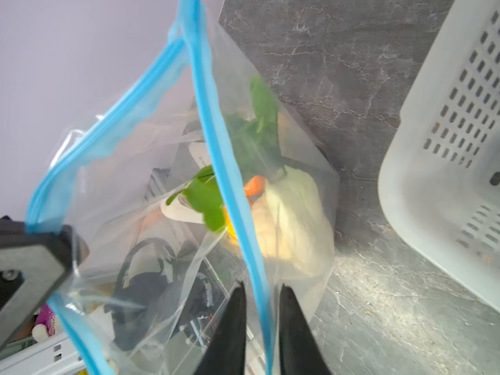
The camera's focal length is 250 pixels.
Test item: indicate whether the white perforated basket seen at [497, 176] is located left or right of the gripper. right
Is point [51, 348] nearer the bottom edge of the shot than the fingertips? yes
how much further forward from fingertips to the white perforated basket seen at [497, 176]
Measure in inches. 4.3
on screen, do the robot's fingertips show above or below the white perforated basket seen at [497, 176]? below
